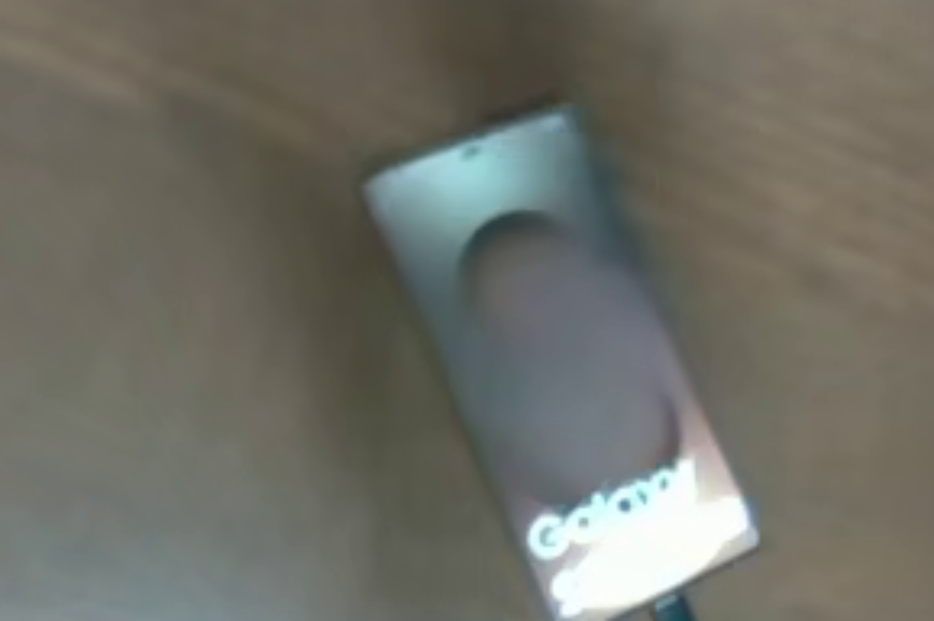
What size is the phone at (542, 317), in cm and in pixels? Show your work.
Actual size ≈ 15.9 cm
Edge pixels: (466, 141), (662, 595)
Size in the image = √((662 − 466)² + (595 − 141)²) = 495 px
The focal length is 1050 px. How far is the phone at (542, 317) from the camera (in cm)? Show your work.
Depth = focal length × actual size ÷ size in the image = 1050 × 15.9 ÷ 495 = 33.7 cm
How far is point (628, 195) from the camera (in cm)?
36.5
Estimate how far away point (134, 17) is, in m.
0.34
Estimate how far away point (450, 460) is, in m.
0.33
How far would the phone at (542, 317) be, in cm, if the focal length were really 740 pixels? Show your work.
Depth = focal length × actual size ÷ size in the image = 740 × 15.9 ÷ 495 = 23.8 cm
